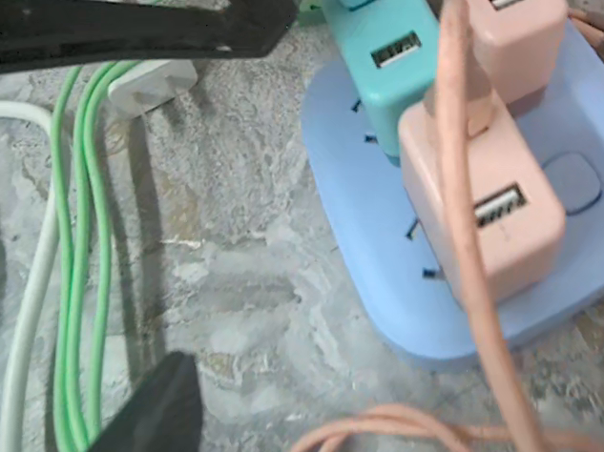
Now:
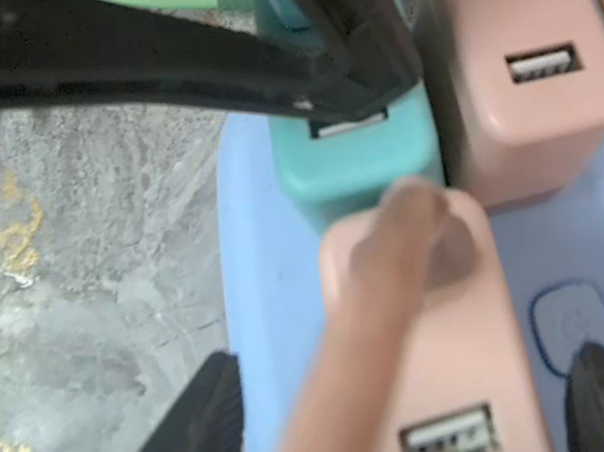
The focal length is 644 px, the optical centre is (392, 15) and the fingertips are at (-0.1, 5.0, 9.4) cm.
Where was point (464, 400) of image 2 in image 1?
[502, 183]
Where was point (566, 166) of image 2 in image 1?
[544, 68]
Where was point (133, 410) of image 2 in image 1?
[296, 314]
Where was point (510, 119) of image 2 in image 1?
[497, 32]
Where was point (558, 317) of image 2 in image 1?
[560, 174]
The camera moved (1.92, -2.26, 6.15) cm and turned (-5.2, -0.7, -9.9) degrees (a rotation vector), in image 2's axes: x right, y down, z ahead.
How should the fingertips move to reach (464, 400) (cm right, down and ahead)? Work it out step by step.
Same point in image 1: (502, 183)
Lens distortion: small
Without the rotation = (502, 183) rotated by (5.2, 0.7, 9.9) degrees = (483, 139)
Shift in y = 139 - 400 = -261 px
Pixels from centre = 139 - 15 = 124 px
Depth = (focal length × move down - pixels from centre × move ahead) / shift = (644 × (-2.26) - 124 × 6.15) / (-261) = (-1455.44 - 762.6) / (-261) = -2218.04 / (-261) = 8.5 cm
Right of the camera ≈ 1.0 cm
Down from the camera ≈ 4.8 cm
From the fingertips = (right, down, depth) - fingertips = (1.0, 4.8, 8.5) - (-0.1, 5.0, 9.4) = (1.1, -0.2, -0.9) cm
Would closing now pinch that exact spot? yes
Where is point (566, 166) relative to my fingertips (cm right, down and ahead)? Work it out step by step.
Same point in image 1: (544, 68)
Lens distortion: small
Without the rotation = (544, 68) rotated by (5.2, 0.7, 9.9) degrees = (545, 36)
Shift in y = 36 - 166 = -130 px
Pixels from centre = 36 - 15 = 21 px
Depth = (focal length × move down - pixels from centre × move ahead) / shift = (644 × (-2.26) - 21 × 6.15) / (-130) = (-1455.44 - 129.15) / (-130) = -1584.59 / (-130) = 12.2 cm
Right of the camera ≈ 3.3 cm
Down from the camera ≈ 2.7 cm
From the fingertips = (right, down, depth) - fingertips = (3.3, 2.7, 12.2) - (-0.1, 5.0, 9.4) = (3.4, -2.3, 2.8) cm
Would closing now pinch that exact spot? no
